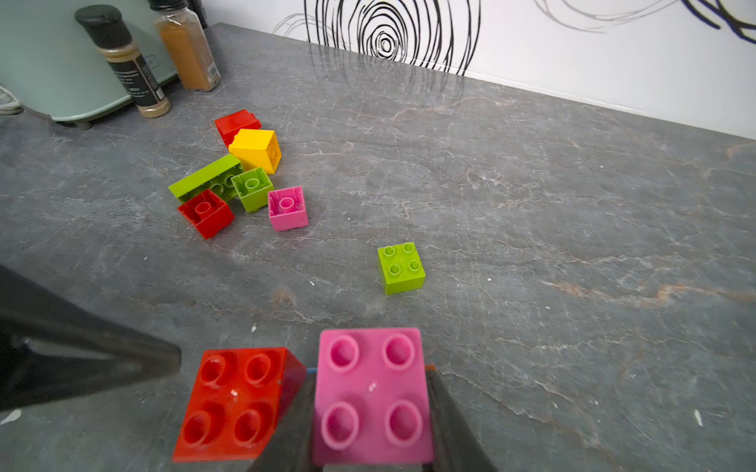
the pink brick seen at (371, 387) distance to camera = 0.074 meters
